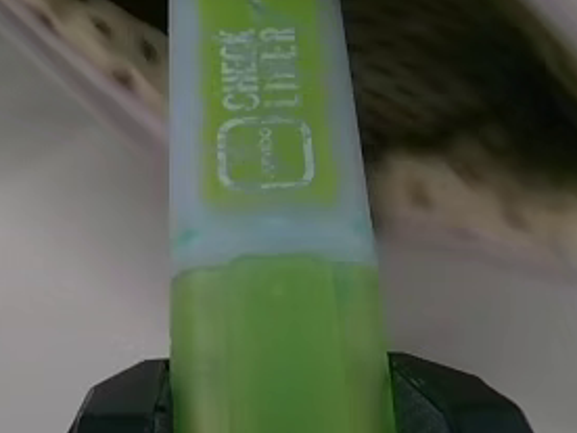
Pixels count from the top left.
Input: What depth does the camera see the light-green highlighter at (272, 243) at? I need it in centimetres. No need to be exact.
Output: 9 centimetres.
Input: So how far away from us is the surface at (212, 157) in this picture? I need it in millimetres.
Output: 99 millimetres.
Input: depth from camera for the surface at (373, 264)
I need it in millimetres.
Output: 95 millimetres.
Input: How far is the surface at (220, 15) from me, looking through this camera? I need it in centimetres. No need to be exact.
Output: 11 centimetres.
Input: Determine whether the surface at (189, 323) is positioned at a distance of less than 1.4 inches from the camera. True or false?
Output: False.
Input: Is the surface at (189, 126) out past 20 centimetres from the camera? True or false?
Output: False.
